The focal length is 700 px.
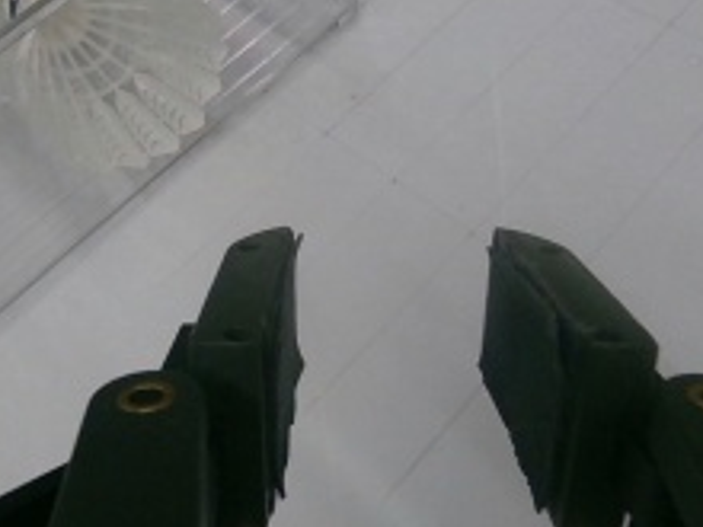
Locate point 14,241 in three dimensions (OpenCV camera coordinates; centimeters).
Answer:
(-11.0, -0.7, 22.3)

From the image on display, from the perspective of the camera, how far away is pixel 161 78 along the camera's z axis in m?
0.236

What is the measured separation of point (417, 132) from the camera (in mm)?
224

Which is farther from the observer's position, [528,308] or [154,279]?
[154,279]

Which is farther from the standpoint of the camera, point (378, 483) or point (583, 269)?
point (378, 483)

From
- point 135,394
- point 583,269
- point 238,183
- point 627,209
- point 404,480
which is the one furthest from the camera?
point 238,183

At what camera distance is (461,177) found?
214 mm

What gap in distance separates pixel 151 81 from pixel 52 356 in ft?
0.322

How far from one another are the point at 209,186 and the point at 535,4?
129 mm

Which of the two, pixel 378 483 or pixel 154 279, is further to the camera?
pixel 154 279

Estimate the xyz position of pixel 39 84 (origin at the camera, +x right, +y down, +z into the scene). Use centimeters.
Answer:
(-10.7, -6.1, 23.6)

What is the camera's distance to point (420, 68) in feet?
0.775

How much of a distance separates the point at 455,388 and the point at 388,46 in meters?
0.125

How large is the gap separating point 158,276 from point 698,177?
0.162m

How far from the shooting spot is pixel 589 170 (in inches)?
8.23

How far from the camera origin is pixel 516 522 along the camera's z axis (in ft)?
0.544

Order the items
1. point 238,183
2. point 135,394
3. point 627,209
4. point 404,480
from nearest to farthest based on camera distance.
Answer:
point 135,394
point 404,480
point 627,209
point 238,183

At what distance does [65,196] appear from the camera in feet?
0.751

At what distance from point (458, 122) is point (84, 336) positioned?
13.3 cm

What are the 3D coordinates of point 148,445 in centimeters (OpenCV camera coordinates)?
(-1.9, 1.7, 6.5)

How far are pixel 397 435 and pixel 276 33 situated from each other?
151 millimetres

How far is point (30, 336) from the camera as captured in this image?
0.207m

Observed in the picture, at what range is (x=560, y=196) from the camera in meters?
0.206
